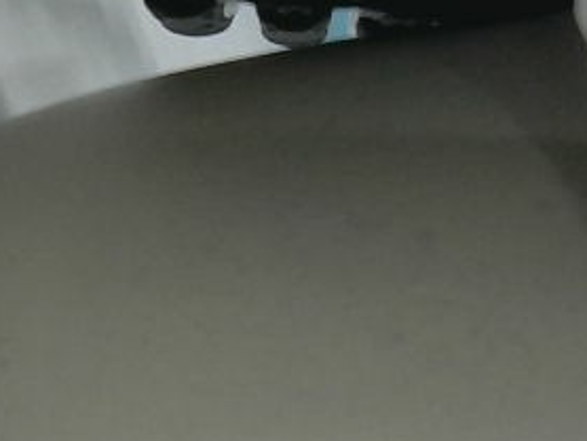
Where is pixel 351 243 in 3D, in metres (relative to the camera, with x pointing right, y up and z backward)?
(0.006, -0.003, -0.107)

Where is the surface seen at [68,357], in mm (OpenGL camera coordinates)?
(-28, -17, -123)

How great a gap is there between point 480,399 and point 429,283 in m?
0.014

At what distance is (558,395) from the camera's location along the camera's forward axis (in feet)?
0.342

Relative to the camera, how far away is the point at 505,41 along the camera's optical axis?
4.34 inches

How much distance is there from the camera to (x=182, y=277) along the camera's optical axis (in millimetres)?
114

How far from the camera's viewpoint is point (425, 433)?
110 millimetres

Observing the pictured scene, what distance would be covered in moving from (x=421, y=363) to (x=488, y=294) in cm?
1.1

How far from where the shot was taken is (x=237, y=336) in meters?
0.112

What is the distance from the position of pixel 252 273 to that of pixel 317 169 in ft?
0.046

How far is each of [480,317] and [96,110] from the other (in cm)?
5.9

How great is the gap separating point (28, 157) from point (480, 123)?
2.41 inches

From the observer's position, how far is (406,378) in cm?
10.8

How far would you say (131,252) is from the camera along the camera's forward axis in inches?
4.61

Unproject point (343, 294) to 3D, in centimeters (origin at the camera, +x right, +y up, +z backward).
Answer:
(0.5, -0.8, -10.8)

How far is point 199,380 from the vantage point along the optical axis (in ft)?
0.379

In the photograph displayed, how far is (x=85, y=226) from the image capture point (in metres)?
0.121
